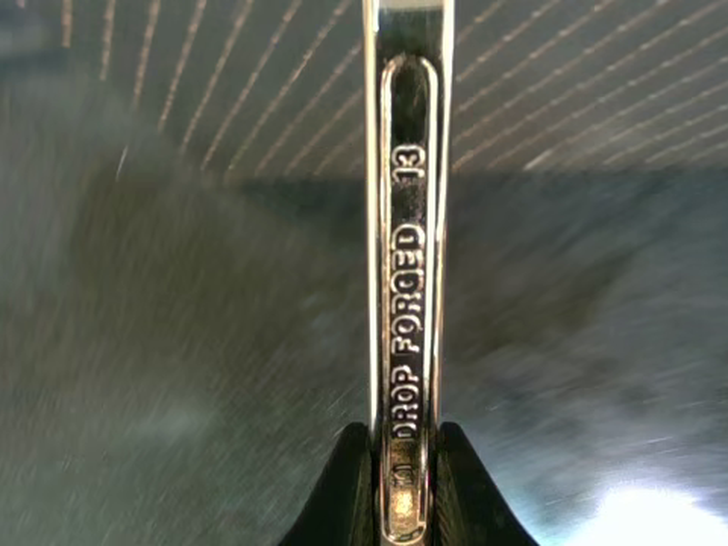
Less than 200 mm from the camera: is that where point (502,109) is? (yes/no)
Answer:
no
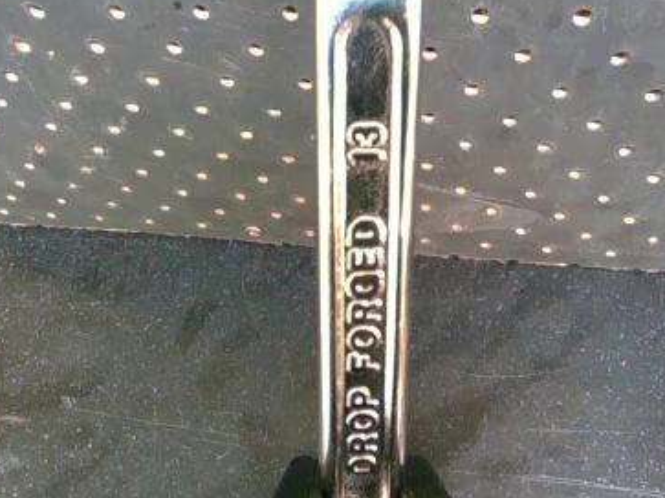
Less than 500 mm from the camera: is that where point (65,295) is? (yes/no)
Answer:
yes
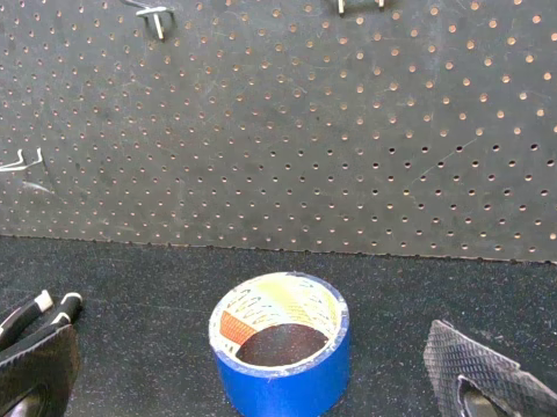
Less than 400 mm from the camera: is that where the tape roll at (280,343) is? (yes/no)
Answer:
yes
